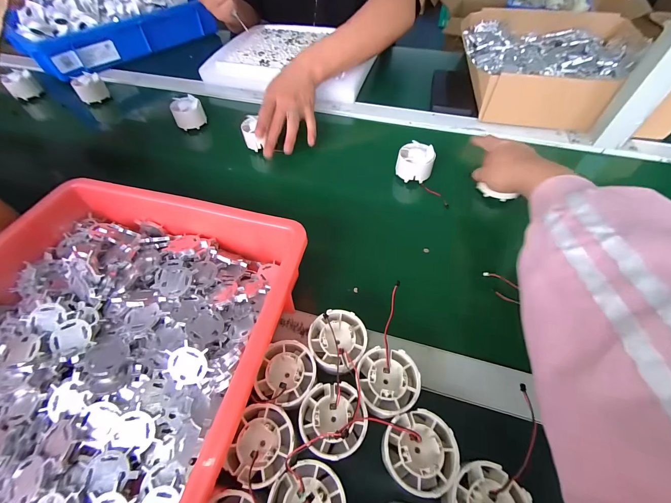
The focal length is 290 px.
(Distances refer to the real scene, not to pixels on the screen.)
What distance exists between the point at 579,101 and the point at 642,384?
1.740 feet

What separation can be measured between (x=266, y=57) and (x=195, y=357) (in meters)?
0.644

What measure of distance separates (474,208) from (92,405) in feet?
1.687

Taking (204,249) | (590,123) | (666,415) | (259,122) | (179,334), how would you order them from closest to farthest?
(666,415) < (179,334) < (204,249) < (259,122) < (590,123)

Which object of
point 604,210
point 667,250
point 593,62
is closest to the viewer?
point 667,250

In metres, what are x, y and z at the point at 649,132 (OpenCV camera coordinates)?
(0.535, -0.202, 0.493)

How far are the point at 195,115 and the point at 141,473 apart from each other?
0.517m

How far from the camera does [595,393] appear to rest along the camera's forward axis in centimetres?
14.7

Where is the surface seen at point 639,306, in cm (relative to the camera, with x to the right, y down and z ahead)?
(16.0, 2.9, 15.2)

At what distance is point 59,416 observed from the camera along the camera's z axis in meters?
0.237

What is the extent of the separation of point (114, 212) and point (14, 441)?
230mm

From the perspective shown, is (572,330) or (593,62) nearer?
(572,330)

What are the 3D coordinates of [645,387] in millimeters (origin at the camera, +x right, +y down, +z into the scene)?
(142, 62, 132)

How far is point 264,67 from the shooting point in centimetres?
60.0

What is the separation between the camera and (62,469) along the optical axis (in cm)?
21.6

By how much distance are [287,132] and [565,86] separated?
17.84 inches

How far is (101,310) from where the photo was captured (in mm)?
279

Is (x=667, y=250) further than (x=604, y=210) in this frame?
No

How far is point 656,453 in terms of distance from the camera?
0.383 feet

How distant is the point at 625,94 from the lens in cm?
42.8

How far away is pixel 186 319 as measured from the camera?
0.879ft

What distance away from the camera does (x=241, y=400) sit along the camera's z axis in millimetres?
196
